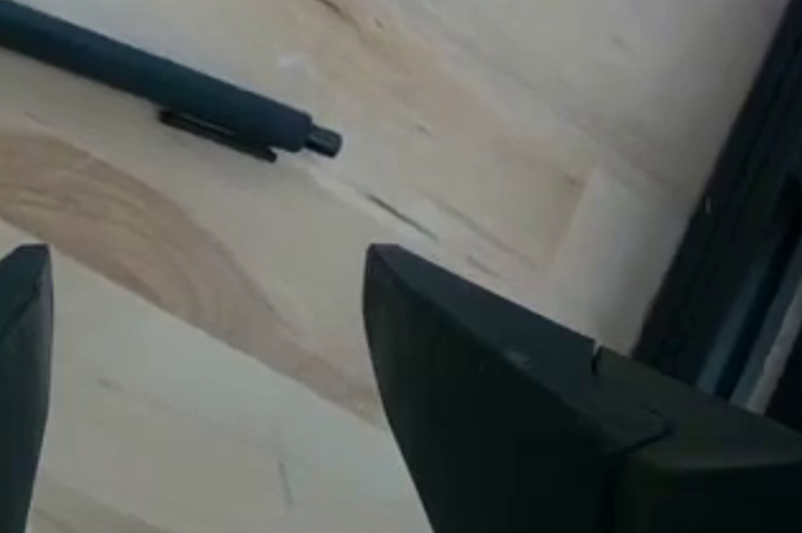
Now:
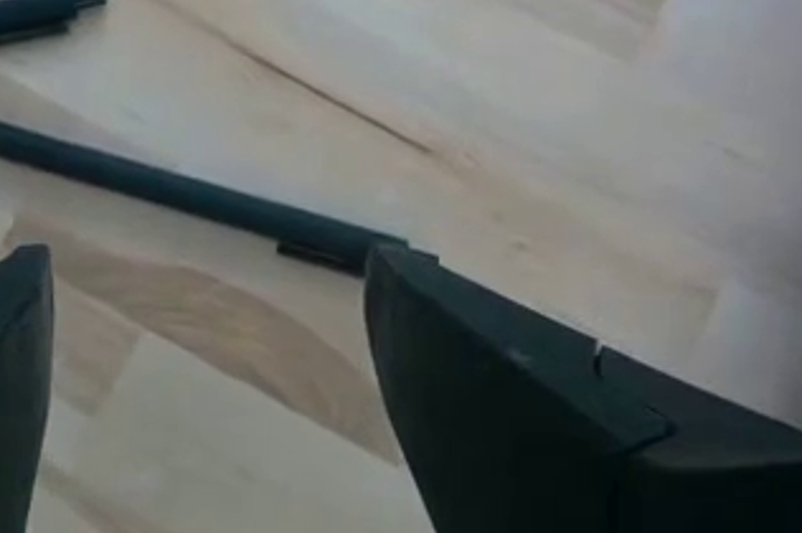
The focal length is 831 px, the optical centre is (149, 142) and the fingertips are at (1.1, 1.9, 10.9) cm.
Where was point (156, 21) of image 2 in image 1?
out of view
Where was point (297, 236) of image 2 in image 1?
[186, 103]
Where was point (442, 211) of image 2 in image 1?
[347, 84]
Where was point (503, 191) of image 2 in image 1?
[411, 66]
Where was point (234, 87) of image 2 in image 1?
out of view
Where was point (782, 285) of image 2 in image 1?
[640, 178]
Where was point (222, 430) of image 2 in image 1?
[78, 333]
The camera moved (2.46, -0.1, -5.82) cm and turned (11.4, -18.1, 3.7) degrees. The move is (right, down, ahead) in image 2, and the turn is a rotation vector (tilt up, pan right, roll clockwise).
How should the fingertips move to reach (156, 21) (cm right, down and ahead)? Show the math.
Same point in image 1: out of view, so can't triangulate
Estimated depth ≈ 24.7 cm
Right of the camera = (x - centre x) · depth / focal length = (156 - 149) · 24.7 / 831 = 0.2 cm
Down from the camera = (y - centre y) · depth / focal length = (21 - 142) · 24.7 / 831 = -3.6 cm
From the fingertips = (right, down, depth) - fingertips = (0.2, -3.6, 24.7) - (1.1, 1.9, 10.9) = (-0.9, -5.5, 13.8) cm
If I closed now, would that point be between the fingertips? no
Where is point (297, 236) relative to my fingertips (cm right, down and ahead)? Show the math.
Same point in image 1: (186, 103)
Lens distortion: small
Without the rotation = (186, 103) rotated by (-11.4, 18.1, -3.7) degrees = (468, 262)
Parallax in x = 468 - 297 = 171 px
Pixels from centre = 468 - 149 = 319 px
Depth = (focal length · move right - pixels from centre · move ahead) / parallax = (831 · 2.46 - 319 · (-5.82)) / 171 = (2044.26 - (-1856.58)) / 171 = 3900.84 / 171 = 22.8 cm
Right of the camera = (x - centre x) · depth / focal length = (297 - 149) · 22.8 / 831 = 4.1 cm
Down from the camera = (y - centre y) · depth / focal length = (236 - 142) · 22.8 / 831 = 2.6 cm
From the fingertips = (right, down, depth) - fingertips = (4.1, 2.6, 22.8) - (1.1, 1.9, 10.9) = (3.0, 0.7, 11.9) cm
If I closed now, would that point be between the fingertips? no
